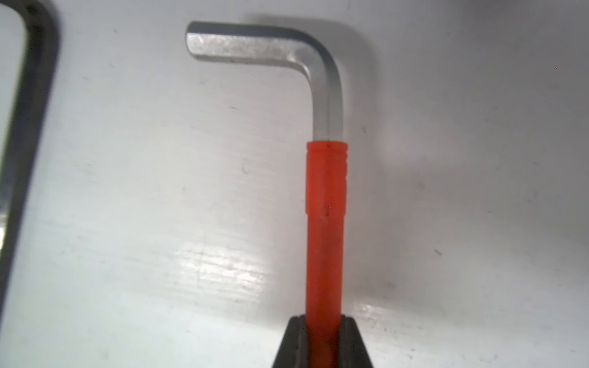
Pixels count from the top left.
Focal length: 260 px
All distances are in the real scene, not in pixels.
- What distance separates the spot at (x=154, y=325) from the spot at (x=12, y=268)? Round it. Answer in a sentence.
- The distance is about 3 inches.
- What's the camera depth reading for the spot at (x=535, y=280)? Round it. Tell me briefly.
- Close to 4 inches.
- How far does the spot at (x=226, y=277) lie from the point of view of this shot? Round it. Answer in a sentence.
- That's 5 inches.
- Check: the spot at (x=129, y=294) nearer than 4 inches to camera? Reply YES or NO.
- NO
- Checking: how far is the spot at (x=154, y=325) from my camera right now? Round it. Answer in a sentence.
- That's 5 inches.
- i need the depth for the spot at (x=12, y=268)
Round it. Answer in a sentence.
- It's about 5 inches away.
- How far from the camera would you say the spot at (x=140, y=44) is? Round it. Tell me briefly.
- Close to 5 inches.
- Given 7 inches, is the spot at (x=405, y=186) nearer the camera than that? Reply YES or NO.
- YES
